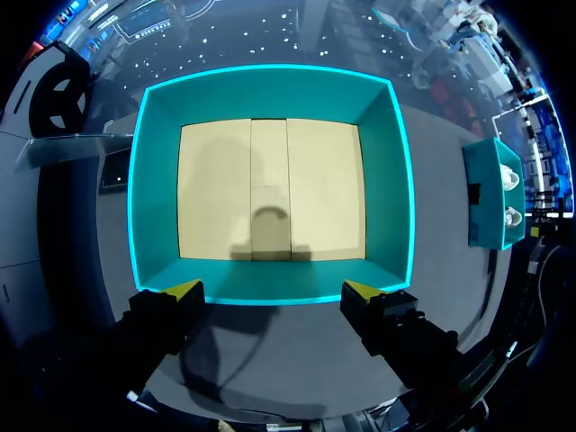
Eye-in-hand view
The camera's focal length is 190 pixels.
From the camera's viewpoint, the farther of the surface at (x=391, y=207) and the surface at (x=208, y=119) is the surface at (x=208, y=119).
The depth of the surface at (x=249, y=235) is 0.331 m.
Along the camera's viewing axis, the surface at (x=192, y=77) is 0.190 m out.
The 3D distance between the surface at (x=208, y=119) and the surface at (x=249, y=235) comes to 0.234 m.
